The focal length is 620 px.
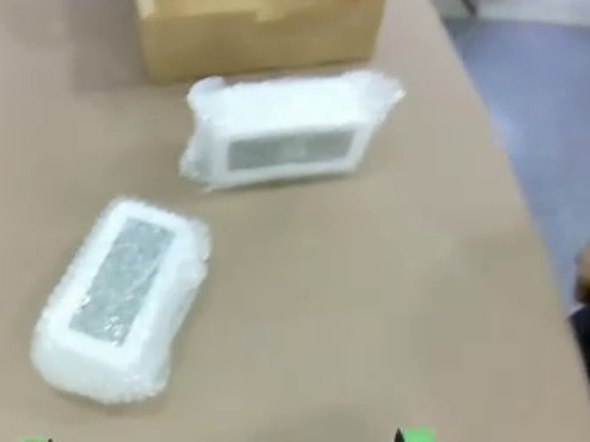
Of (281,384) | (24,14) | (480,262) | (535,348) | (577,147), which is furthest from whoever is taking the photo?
(577,147)

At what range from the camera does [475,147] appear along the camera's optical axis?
0.626 meters

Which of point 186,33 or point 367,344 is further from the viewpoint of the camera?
point 186,33

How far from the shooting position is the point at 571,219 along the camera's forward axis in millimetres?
1779

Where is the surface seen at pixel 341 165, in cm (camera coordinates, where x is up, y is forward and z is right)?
(5.0, 57.3, 4.3)

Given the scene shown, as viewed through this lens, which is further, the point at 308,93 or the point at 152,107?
the point at 152,107

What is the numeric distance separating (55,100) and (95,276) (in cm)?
25.3

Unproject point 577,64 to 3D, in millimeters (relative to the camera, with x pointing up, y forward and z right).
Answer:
(600, 2177, 1075)

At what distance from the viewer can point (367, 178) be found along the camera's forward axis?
1.926 feet

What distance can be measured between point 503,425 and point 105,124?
1.478ft

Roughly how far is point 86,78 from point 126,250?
0.254 m

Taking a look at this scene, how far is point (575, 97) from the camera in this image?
6.794ft

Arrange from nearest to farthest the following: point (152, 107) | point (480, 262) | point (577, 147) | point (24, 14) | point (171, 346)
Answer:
point (171, 346)
point (480, 262)
point (152, 107)
point (24, 14)
point (577, 147)

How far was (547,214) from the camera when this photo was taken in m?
1.774

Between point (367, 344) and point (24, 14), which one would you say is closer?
point (367, 344)

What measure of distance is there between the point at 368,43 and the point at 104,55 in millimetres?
281

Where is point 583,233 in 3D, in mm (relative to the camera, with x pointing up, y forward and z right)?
(-23, 1758, 871)

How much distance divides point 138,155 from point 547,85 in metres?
1.879

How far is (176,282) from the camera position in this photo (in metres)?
0.443

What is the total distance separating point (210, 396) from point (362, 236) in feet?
0.636

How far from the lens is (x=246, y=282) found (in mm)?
513

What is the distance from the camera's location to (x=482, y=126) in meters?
0.644

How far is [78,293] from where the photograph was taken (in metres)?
0.417
